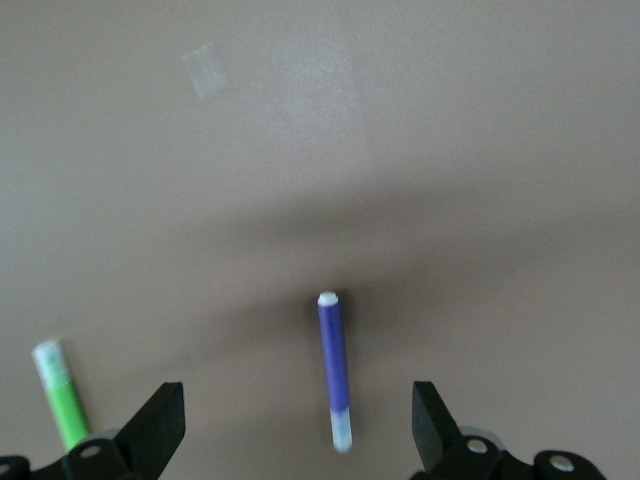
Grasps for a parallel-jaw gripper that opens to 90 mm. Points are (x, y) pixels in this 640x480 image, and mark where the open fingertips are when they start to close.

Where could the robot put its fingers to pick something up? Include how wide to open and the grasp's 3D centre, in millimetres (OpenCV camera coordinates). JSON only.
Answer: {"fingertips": [[30, 402], [102, 393]], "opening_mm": 61, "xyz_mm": [-210, 126, 313]}

